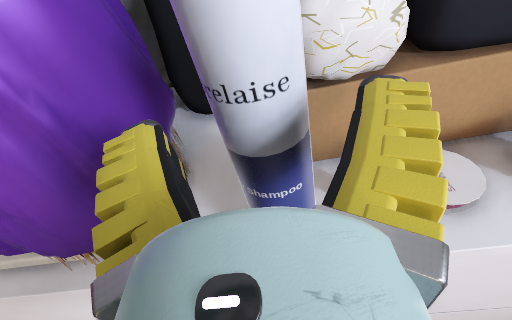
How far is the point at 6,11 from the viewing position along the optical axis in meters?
0.133

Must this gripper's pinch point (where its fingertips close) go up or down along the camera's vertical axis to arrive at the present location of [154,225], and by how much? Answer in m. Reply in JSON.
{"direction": "down", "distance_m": 0.029}

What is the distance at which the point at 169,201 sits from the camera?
79mm

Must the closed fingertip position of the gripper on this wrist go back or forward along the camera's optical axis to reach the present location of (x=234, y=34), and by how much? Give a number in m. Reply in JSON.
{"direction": "back", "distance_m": 0.024}

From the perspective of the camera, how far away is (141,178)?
3.43 inches

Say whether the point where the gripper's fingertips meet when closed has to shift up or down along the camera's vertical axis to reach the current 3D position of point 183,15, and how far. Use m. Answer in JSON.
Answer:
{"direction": "up", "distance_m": 0.043}

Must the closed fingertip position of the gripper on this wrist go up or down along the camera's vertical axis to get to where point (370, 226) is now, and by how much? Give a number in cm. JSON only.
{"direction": "down", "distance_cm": 2.4}

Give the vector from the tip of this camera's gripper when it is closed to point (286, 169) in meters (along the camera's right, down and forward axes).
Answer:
(0.015, 0.017, 0.028)

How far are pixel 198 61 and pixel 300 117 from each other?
56 millimetres

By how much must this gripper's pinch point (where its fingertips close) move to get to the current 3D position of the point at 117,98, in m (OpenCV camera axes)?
(-0.104, -0.034, 0.072)

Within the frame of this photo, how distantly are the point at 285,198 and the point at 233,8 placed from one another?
110mm

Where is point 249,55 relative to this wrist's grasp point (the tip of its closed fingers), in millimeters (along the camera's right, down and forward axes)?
(-4, -29, -18)

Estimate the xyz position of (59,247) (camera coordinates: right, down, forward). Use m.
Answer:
(-0.154, 0.069, 0.202)

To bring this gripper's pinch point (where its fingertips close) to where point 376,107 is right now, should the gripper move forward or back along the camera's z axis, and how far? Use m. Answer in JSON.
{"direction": "back", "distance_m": 0.030}

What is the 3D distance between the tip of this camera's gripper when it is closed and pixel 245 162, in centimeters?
3.1

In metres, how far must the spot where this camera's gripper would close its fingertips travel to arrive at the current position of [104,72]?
0.132

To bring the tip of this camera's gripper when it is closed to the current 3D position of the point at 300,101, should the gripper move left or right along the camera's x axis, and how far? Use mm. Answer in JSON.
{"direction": "right", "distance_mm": 20}

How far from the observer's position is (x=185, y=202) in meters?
0.081

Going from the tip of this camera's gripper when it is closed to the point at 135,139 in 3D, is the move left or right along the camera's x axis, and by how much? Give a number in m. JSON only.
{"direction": "left", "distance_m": 0.051}

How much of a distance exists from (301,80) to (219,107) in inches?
1.61
